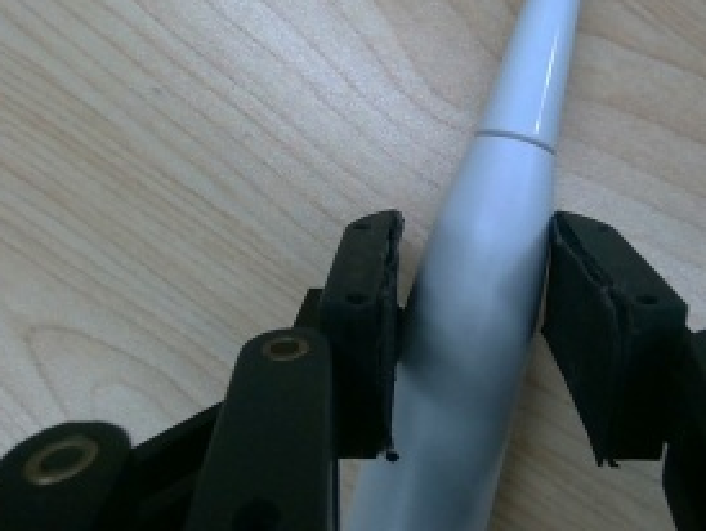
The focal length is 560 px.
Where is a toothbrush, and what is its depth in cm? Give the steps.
Pixel: (475, 302)
Edges: (440, 213), (545, 239)
Size in the image = sqrt((545 - 440)^2 + (239 - 213)^2) = 108 px
Physical size ≈ 1.8 cm
Distance = focal length * physical size / size in the image = 560 * 1.8 / 108 = 9.3 cm
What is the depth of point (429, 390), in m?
0.086
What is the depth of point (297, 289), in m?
0.119
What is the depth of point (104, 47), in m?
0.127
